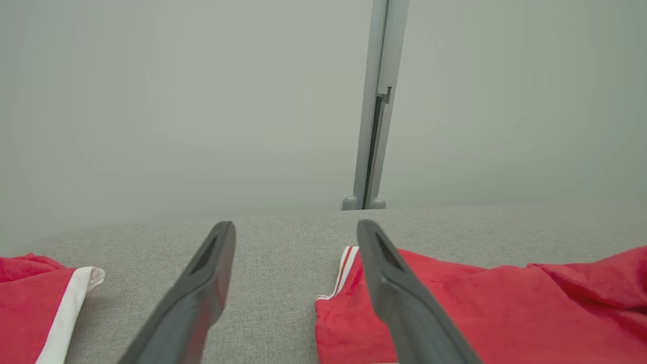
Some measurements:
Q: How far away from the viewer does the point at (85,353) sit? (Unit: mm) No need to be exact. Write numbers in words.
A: Two hundred twelve millimetres
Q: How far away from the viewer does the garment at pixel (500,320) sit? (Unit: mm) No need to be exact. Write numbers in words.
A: Two hundred nineteen millimetres
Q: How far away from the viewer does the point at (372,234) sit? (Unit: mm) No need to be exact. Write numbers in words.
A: Ninety-nine millimetres
